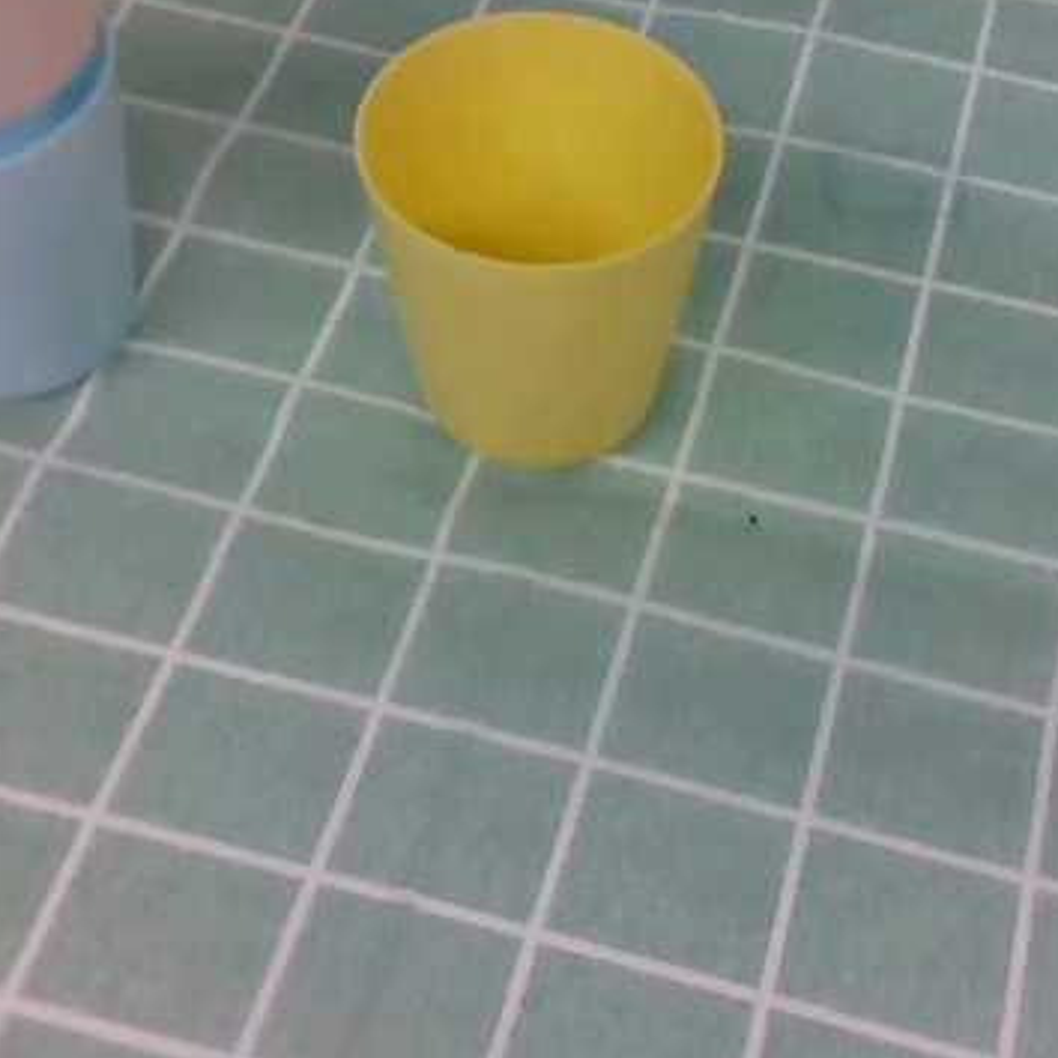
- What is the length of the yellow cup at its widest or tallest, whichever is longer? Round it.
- 10 cm
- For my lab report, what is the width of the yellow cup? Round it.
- 7 cm
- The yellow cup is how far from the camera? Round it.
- 45 cm
